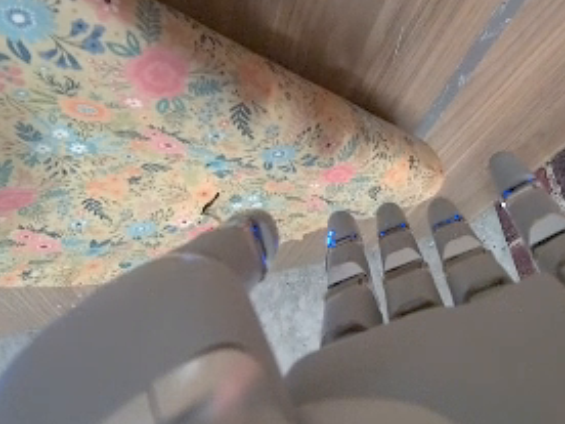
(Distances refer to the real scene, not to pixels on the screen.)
(1) how far is it pixel (256, 148) to pixel (502, 238)
Solution: 54.2 centimeters.
(2) Please report the distance between the lens and pixel (256, 148).
Solution: 24.1 centimeters.
(3) Which sits further from the lens, pixel (254, 29) or pixel (320, 283)?
Solution: Pixel (320, 283).
(4) As seen in the photo, which lies farther from the camera: pixel (418, 19) or pixel (502, 238)?
Solution: Pixel (502, 238).
(5) Let me know the depth of pixel (89, 216).
Solution: 28.0 centimeters.
